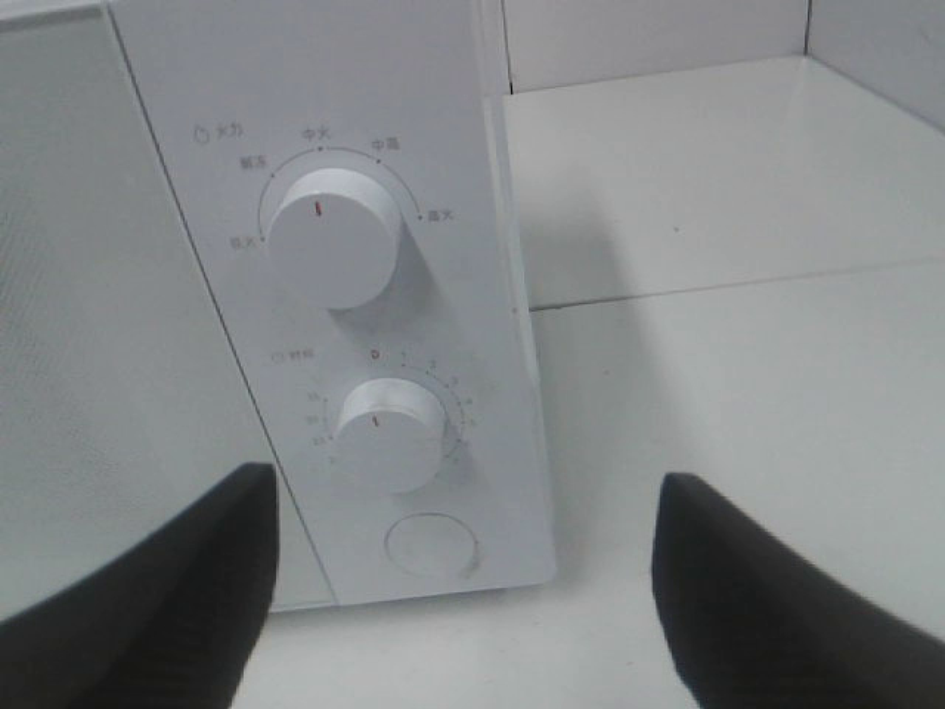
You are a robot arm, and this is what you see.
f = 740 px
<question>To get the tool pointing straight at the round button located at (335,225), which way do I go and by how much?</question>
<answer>Left: 4 cm, up: 3 cm</answer>
